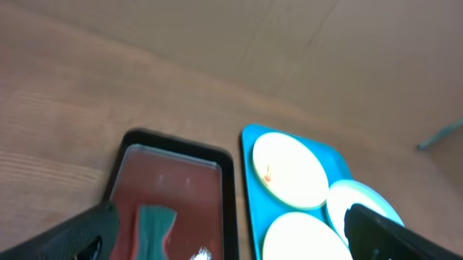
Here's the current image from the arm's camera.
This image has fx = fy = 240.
<question>How far apart are the jaw tips and the blue plate at [265, 208] (inches)?</question>
<answer>14 in, roughly.</answer>
